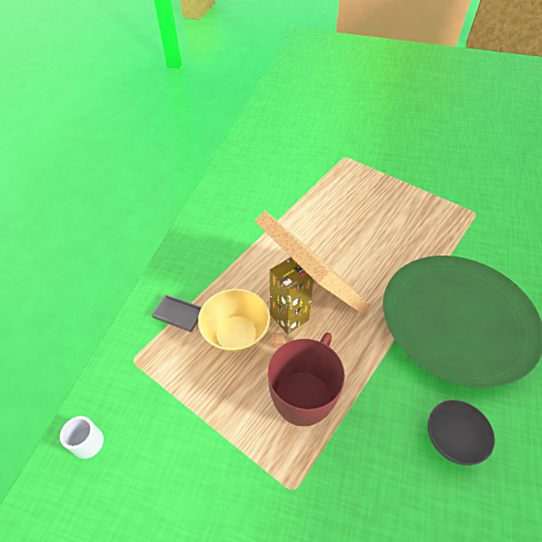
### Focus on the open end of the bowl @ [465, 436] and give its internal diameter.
8.0 cm

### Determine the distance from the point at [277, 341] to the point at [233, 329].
7.6 cm

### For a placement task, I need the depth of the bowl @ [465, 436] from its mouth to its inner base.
2.4 cm

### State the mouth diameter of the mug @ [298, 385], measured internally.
9.6 cm

